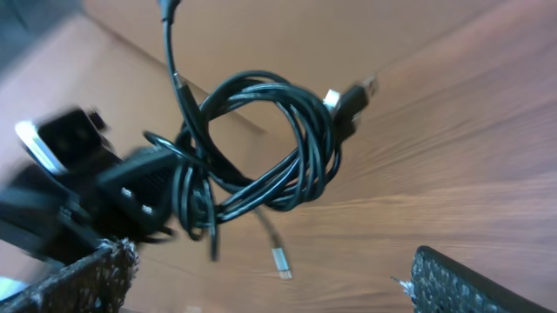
- farther from viewpoint the surface at x=50, y=93 vs the surface at x=76, y=296: the surface at x=50, y=93
- 3D dist the surface at x=140, y=197 to the surface at x=76, y=27: 102.6 cm
- larger camera distance the surface at x=257, y=176 or the surface at x=191, y=24: the surface at x=257, y=176
- camera depth of the surface at x=76, y=27: 94.3 cm
- the surface at x=195, y=247 compared to the surface at x=140, y=197, nearer: the surface at x=140, y=197
